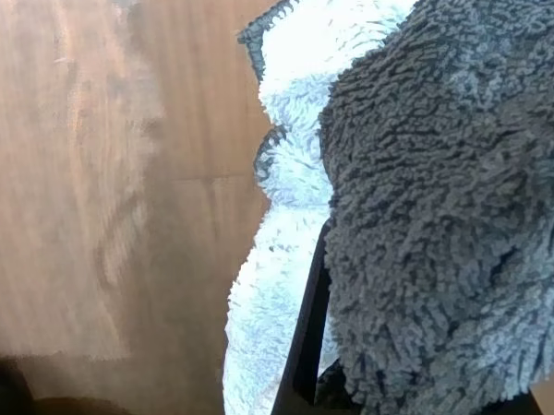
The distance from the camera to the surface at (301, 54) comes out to 16 cm.
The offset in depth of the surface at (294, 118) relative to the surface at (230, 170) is -31 cm.
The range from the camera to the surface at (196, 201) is 48 cm.
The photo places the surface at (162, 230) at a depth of 49 cm.
